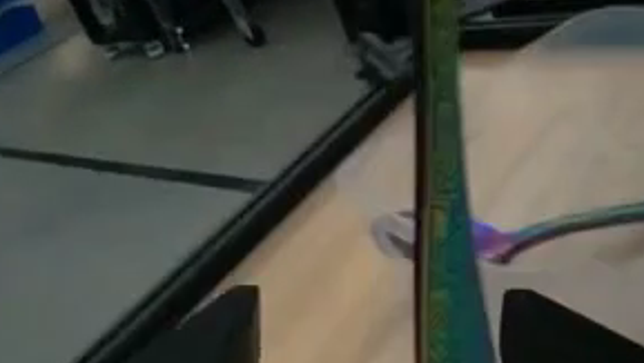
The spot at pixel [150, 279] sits 2.04 m from the camera.
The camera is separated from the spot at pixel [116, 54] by 4.16 m.
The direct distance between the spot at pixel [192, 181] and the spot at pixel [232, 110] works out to 0.51 m.
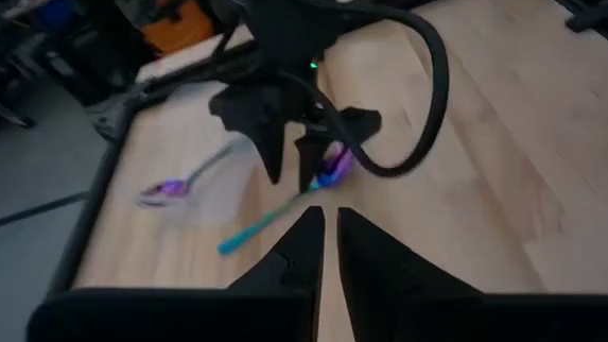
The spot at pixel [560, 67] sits 0.40 m from the camera.
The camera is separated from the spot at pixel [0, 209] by 2.24 m.
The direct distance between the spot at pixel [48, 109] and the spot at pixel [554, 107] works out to 3.61 m.
